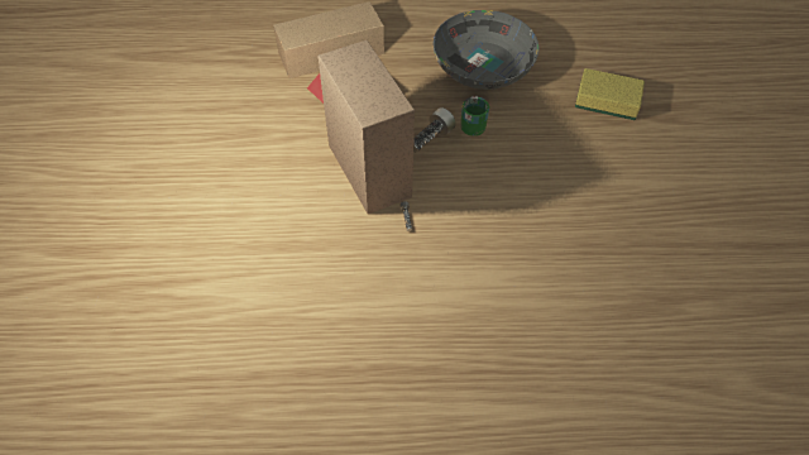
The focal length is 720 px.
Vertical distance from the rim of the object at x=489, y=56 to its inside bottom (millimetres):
43
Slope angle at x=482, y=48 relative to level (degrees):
1
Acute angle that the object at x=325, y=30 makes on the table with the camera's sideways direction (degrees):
21
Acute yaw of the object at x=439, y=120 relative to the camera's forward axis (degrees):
41
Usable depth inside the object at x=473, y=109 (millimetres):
41
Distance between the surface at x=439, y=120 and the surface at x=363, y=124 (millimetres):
236
